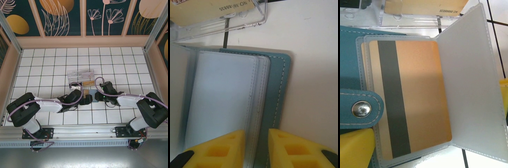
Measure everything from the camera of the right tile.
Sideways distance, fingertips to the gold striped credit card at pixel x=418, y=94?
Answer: Left 2.0cm.
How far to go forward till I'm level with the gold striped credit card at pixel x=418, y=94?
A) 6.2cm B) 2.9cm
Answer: B
